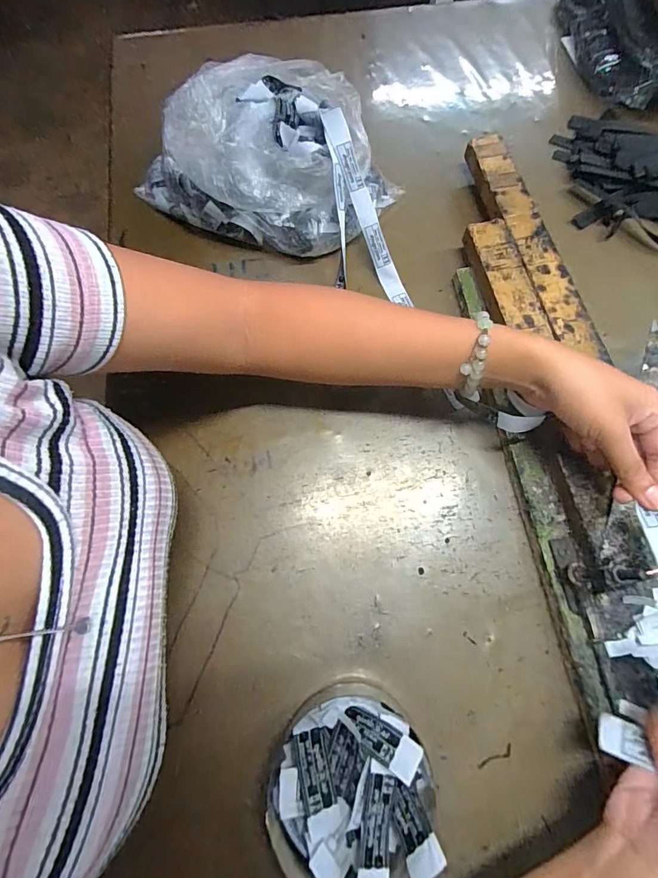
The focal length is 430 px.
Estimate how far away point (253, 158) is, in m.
0.373
